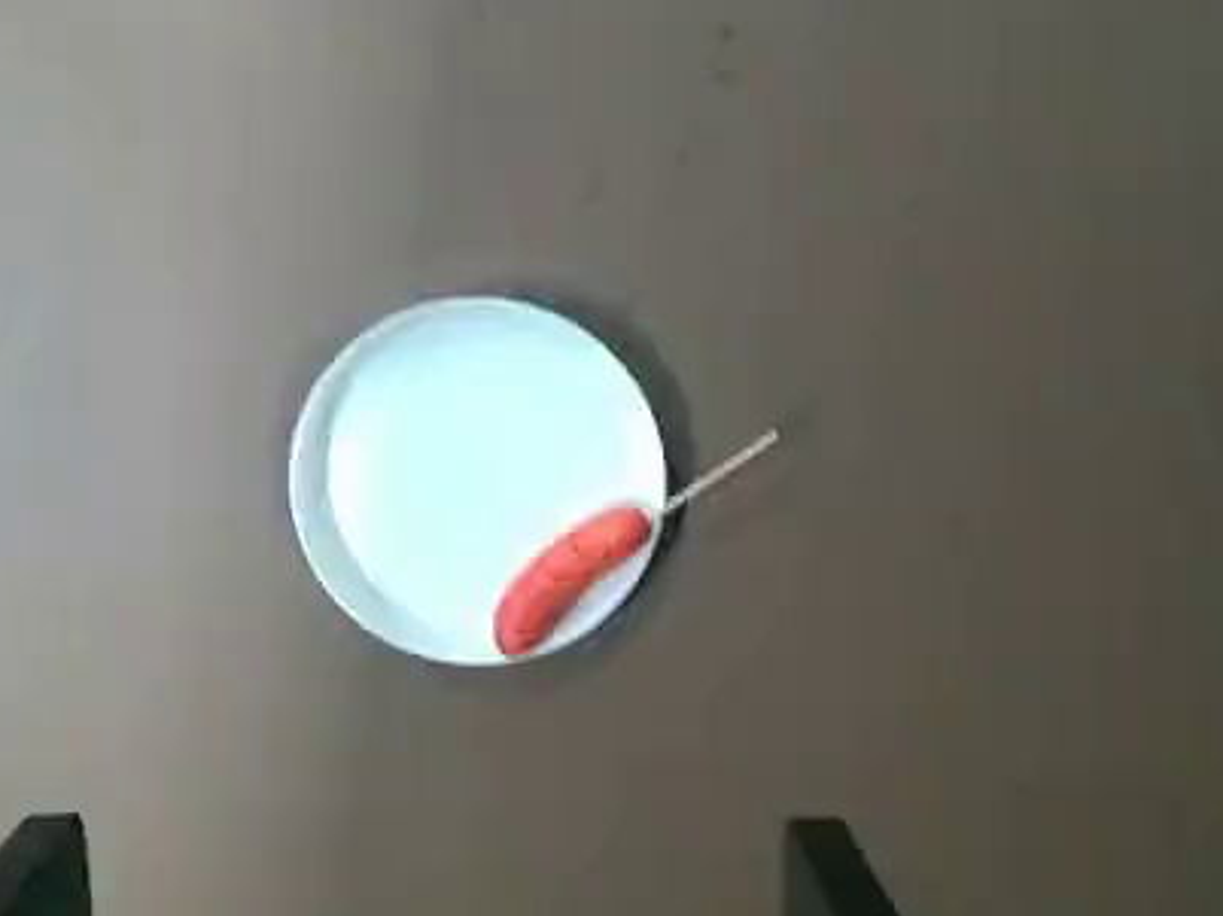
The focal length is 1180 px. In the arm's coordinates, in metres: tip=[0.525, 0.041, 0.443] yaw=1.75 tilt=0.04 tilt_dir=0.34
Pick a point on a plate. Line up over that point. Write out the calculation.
Plate: at (466, 427)
Where the gripper would land: (488, 387)
Offset right in the image ≈ -0.011 m
Offset up in the image ≈ -0.020 m
Image right, in the arm's axes = (cos(yaw), sin(yaw)) = (cos(1.75), sin(1.75)) = (-0.178, 0.984)
Image up, in the arm's axes = (-sin(yaw), cos(yaw)) = (-0.984, -0.178)
Move = offset right · image right + offset up · image up = -0.011 · (-0.178, 0.984) + (-0.020) · (-0.984, -0.178) = (0.022, -0.007) m
Goal = tip + move = (0.525, 0.041) + (0.022, -0.007) = (0.547, 0.034) m
Length of the move = √(0.022² + (-0.007)²) = 0.023 m
Lined up to begin with (within 0.02 m)? 0.023 ≥ 0.02, so no
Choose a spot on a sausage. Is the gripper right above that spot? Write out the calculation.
Sausage: at (597, 546)
Where the gripper would land: (488, 387)
Offset right in the image ≈ 0.053 m
Offset up in the image ≈ -0.075 m
Image right, in the arm's axes = (cos(yaw), sin(yaw)) = (cos(1.75), sin(1.75)) = (-0.178, 0.984)
Image up, in the arm's axes = (-sin(yaw), cos(yaw)) = (-0.984, -0.178)
Move = offset right · image right + offset up · image up = 0.053 · (-0.178, 0.984) + (-0.075) · (-0.984, -0.178) = (0.064, 0.066) m
Goal = tip + move = (0.525, 0.041) + (0.064, 0.066) = (0.589, 0.107) m
Length of the move = √(0.064² + 0.066²) = 0.092 m
Lined up (within 0.02 m)? 0.092 ≥ 0.02, so no
